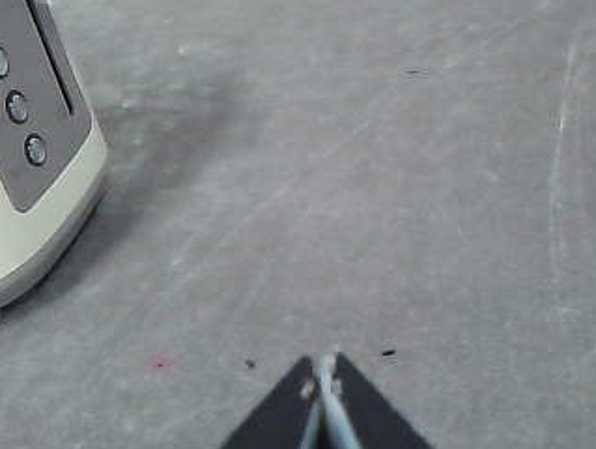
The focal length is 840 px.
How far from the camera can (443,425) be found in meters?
0.28

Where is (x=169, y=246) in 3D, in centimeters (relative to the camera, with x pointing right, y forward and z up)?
(-6.1, 40.1, -1.0)

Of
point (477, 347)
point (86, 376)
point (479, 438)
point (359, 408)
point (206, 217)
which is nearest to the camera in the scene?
point (359, 408)

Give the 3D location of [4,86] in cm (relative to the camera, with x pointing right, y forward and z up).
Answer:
(-12.1, 35.1, 5.7)

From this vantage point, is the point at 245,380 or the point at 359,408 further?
the point at 245,380

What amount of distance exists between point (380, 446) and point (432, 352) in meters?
0.21

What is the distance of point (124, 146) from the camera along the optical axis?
19.68 inches

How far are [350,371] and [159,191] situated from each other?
1.106 feet

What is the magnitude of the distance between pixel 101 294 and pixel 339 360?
0.26 metres

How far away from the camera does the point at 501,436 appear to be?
0.875 feet

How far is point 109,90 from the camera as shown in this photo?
0.58 metres

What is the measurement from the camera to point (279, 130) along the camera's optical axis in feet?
1.57

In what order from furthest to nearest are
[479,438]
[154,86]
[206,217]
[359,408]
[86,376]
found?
[154,86] → [206,217] → [86,376] → [479,438] → [359,408]

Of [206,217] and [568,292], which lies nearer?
[568,292]

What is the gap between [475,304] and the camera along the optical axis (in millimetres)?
321

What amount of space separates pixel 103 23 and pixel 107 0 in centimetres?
6.0

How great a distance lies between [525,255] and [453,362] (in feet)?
0.22

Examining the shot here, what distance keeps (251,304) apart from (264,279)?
1.6 cm

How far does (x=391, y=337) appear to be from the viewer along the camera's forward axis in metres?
0.32

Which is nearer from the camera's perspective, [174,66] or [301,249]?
[301,249]

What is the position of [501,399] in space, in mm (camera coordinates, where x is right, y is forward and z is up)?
(68, 279, -58)

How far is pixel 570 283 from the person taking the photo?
0.32 metres

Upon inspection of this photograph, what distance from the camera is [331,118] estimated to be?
477mm
